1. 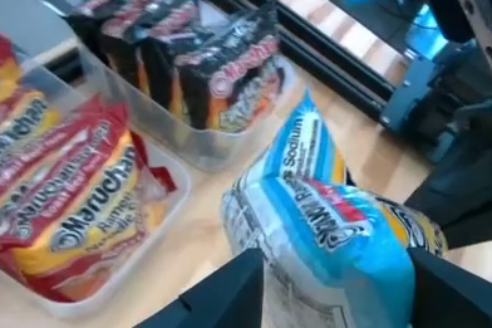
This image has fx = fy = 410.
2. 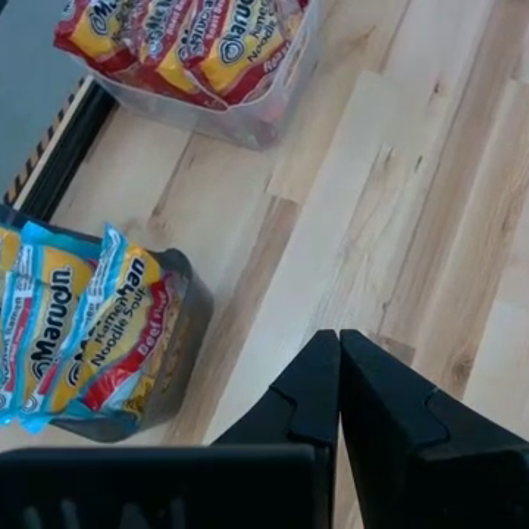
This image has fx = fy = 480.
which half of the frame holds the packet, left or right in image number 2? left
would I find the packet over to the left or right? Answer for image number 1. left
